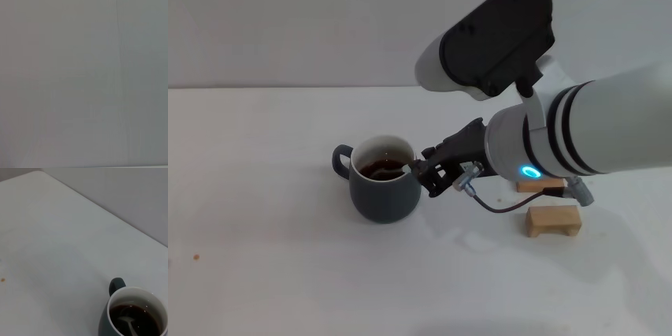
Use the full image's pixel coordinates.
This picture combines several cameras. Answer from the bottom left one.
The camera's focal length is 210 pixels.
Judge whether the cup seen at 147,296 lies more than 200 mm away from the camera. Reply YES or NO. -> YES
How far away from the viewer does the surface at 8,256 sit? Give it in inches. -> 17.4 in
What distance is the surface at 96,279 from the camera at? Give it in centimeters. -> 40.7 cm
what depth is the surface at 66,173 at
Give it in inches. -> 24.4 in
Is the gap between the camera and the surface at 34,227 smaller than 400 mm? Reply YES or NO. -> NO
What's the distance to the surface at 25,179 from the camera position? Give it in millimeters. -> 665 mm
